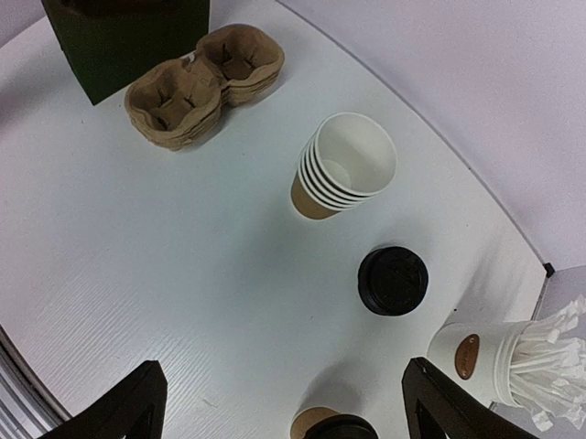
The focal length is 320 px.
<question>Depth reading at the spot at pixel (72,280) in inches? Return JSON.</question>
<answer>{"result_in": 12.6}</answer>
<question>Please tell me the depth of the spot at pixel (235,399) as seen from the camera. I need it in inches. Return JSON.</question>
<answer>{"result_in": 12.9}</answer>
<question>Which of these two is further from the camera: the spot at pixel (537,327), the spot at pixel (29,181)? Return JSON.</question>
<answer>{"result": "spot at pixel (29,181)"}</answer>
